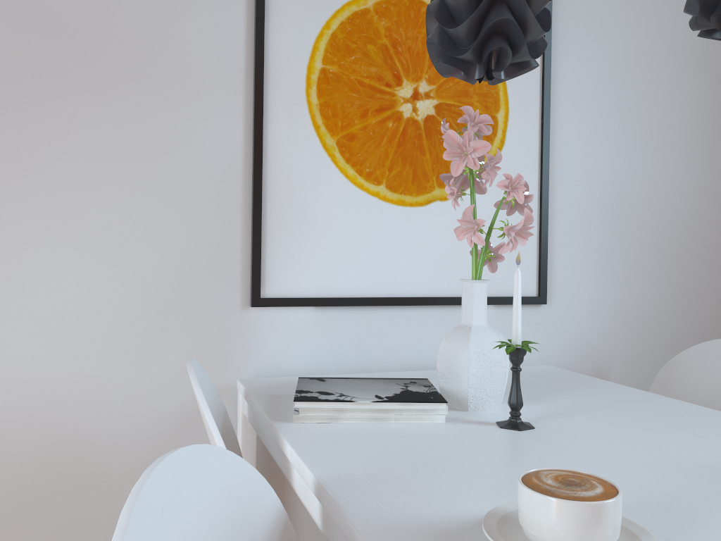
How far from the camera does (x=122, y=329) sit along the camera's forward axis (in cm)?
137

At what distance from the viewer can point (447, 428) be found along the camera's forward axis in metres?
1.02

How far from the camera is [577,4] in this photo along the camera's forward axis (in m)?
1.72

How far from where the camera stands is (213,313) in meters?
1.43

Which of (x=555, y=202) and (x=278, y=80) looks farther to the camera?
(x=555, y=202)

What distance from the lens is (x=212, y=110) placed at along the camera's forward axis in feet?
4.66

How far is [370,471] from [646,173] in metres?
1.40

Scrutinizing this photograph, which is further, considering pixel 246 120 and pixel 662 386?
pixel 662 386

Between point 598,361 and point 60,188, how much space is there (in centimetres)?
145

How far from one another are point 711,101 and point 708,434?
126cm

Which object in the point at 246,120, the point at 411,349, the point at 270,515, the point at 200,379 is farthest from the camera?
the point at 411,349

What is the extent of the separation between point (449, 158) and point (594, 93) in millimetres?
789

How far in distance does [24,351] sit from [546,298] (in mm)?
1277

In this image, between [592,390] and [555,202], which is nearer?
[592,390]

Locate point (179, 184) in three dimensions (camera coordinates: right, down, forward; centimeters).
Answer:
(-36, -18, 140)

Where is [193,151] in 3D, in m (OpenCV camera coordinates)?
(-0.33, -0.25, 1.41)

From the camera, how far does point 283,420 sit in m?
1.06

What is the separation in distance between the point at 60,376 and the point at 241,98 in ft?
2.39

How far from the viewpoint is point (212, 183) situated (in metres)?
1.42

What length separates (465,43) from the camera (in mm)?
830

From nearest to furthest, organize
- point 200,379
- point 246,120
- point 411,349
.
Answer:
point 200,379, point 246,120, point 411,349

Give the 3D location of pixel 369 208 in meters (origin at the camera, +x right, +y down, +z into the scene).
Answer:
(0.07, -0.14, 1.53)

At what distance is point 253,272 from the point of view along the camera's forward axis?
1.44 m
